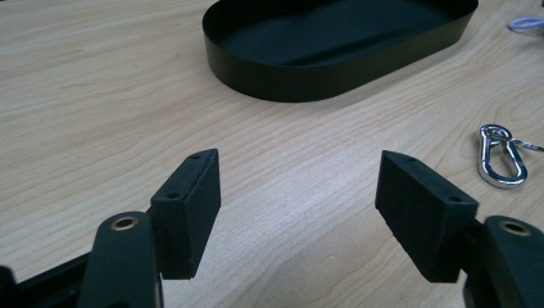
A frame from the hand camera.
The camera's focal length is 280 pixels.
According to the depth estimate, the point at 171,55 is 0.26 m from the camera.
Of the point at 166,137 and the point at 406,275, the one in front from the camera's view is the point at 406,275.
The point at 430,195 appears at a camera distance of 0.07 m.
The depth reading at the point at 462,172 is 0.17 m.
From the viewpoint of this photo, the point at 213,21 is 0.26 m away.
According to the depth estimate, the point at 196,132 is 0.19 m from the camera.
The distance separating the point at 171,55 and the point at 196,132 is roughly 0.11 m.
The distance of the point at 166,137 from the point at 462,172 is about 0.19 m.
